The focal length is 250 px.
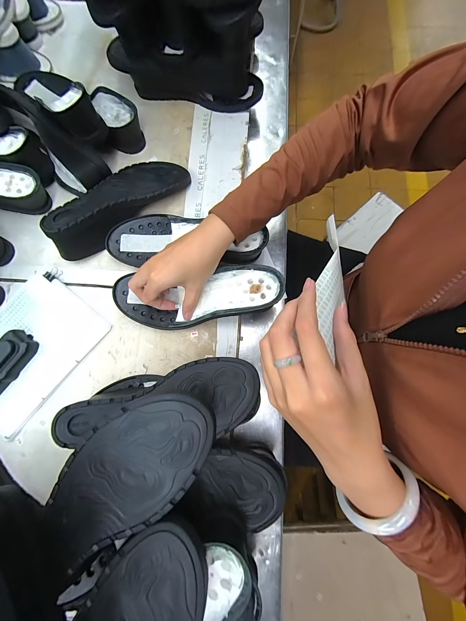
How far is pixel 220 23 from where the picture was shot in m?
0.335

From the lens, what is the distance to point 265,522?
263 millimetres

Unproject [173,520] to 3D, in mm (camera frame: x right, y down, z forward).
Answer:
(-51, 177, 207)

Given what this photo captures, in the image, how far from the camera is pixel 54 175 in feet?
1.410

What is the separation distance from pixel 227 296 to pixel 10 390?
0.347 m

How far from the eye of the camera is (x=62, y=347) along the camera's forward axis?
375mm

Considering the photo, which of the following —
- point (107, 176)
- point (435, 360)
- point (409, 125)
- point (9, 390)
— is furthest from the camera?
point (107, 176)

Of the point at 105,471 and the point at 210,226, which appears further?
the point at 210,226

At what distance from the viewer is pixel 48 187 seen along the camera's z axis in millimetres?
437

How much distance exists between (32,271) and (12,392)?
192 mm

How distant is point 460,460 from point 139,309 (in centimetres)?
38.0

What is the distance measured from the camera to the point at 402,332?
0.210 meters

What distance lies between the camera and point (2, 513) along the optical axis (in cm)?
19.0

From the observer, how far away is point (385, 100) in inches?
10.24

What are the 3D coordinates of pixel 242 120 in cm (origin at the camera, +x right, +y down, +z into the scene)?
(1.7, -35.8, 46.1)

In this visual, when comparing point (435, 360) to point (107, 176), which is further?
point (107, 176)

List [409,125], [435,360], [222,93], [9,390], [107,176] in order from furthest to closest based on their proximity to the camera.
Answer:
[222,93]
[107,176]
[9,390]
[409,125]
[435,360]

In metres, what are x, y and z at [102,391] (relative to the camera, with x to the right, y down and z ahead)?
(-0.187, 0.116, 0.351)

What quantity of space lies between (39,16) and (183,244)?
0.676 m

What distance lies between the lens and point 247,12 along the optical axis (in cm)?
33.2

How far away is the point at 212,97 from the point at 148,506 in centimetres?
61.3

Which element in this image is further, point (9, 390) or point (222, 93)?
point (222, 93)

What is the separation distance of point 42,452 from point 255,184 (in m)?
0.466
